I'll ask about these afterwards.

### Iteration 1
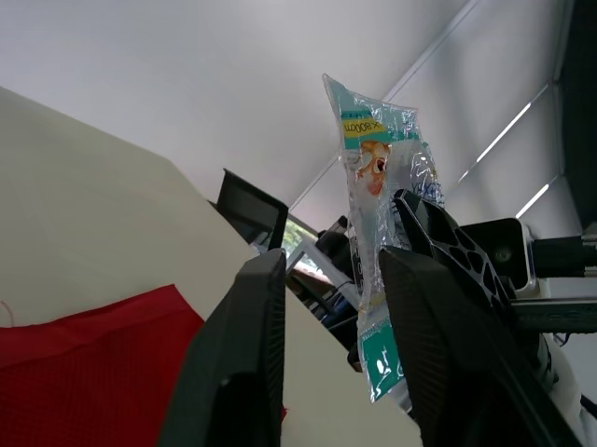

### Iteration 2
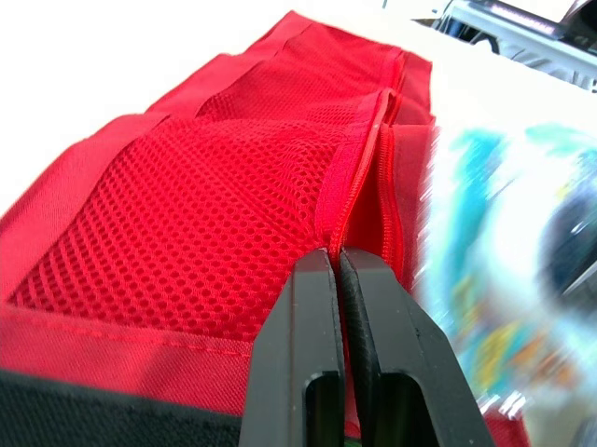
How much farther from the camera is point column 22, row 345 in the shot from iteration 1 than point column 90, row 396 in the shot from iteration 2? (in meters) 0.121
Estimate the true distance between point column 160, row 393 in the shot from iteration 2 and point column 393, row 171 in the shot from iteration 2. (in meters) 0.093
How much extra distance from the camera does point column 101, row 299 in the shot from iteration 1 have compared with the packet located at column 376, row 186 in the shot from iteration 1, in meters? 0.156
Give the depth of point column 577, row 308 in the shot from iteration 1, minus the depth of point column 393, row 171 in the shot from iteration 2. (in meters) 0.030
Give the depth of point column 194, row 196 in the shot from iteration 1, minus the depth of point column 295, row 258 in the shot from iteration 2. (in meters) 0.626
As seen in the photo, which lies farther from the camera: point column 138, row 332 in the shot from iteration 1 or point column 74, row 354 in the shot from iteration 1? point column 138, row 332 in the shot from iteration 1
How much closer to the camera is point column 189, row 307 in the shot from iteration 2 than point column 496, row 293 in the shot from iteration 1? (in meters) 0.046
